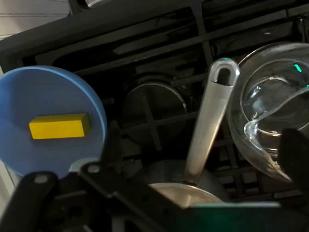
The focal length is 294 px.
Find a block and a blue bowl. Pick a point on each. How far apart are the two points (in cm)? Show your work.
Block: pixel (57, 128), depth ≈ 42.4 cm
Blue bowl: pixel (12, 106), depth ≈ 42.9 cm
Offset in the image plane ≈ 7.4 cm
Depth offset = 42.9 - 42.4 = 0.5 cm
Distance = √(offset in the image plane² + depth offset²) = √(7.4² + 0.5²) = 7.4 cm
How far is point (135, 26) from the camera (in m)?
0.414
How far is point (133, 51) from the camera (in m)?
0.426
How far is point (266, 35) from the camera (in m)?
0.403
